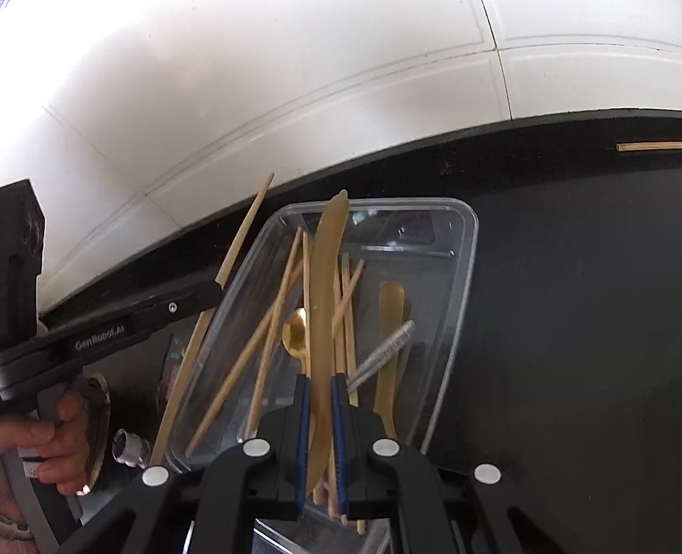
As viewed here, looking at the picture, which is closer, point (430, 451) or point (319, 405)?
point (319, 405)

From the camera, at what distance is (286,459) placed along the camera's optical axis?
7.5 cm

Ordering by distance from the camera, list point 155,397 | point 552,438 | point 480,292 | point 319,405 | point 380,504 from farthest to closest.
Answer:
point 155,397 > point 480,292 > point 552,438 > point 319,405 > point 380,504

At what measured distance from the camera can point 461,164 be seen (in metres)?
0.317

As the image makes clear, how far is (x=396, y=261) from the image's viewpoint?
0.945 ft

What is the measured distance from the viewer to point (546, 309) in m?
0.209

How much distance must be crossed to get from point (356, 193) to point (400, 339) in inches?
7.72

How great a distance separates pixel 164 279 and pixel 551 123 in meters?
0.574

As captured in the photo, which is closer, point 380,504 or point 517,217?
point 380,504

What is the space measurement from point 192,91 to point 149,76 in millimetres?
55

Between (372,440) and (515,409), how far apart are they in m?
0.153

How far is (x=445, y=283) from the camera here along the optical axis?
0.254m

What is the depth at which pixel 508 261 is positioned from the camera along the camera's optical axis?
24.5cm

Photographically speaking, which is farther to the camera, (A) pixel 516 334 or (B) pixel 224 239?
(B) pixel 224 239

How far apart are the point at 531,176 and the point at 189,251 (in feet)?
1.544

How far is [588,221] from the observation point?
0.224 meters

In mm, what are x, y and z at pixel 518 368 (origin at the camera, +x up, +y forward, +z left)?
(-60, 198, -125)

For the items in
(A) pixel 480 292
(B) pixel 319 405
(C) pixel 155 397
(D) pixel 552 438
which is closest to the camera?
(B) pixel 319 405

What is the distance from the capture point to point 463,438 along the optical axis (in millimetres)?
189

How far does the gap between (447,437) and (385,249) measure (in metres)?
0.174

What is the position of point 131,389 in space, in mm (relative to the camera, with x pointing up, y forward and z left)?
(-151, 367, 290)

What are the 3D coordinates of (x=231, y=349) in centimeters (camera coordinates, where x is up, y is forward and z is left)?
(-6.6, 28.5, 10.1)

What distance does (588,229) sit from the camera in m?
0.220
